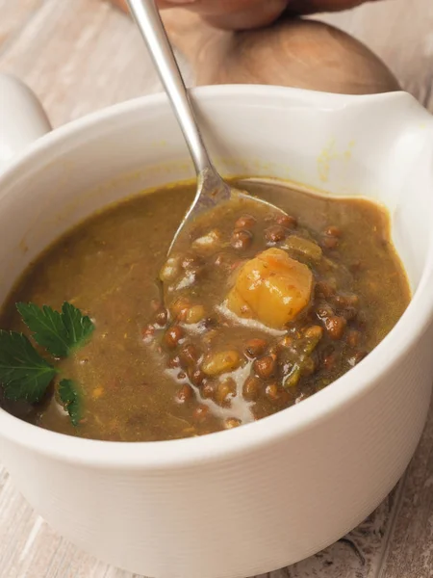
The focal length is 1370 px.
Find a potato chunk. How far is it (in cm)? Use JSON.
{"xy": [270, 289], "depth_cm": 39.8}
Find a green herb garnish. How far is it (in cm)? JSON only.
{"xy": [57, 327], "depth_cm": 42.1}
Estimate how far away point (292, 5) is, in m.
0.548
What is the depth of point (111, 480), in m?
0.347
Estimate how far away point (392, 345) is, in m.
0.351
